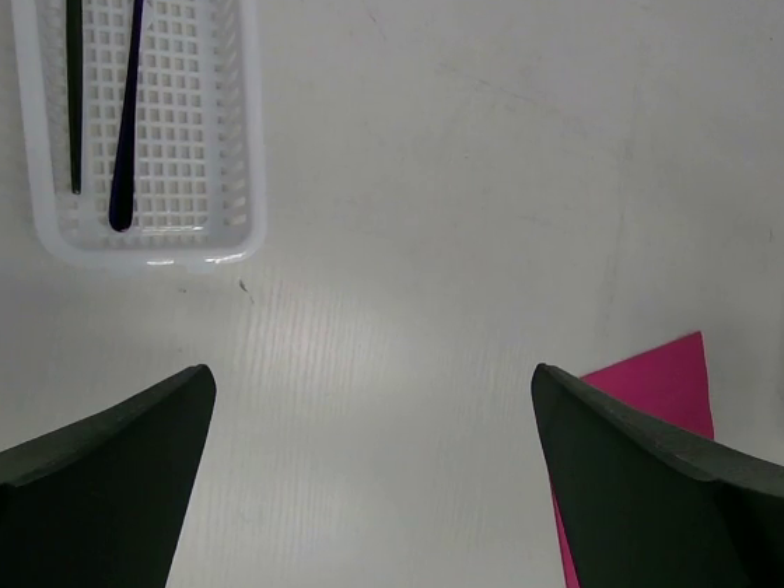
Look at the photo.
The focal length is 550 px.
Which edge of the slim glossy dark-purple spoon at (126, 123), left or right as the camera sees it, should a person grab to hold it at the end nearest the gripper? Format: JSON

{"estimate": "right"}

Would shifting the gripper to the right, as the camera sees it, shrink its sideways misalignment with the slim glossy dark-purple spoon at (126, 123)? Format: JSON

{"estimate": "no"}

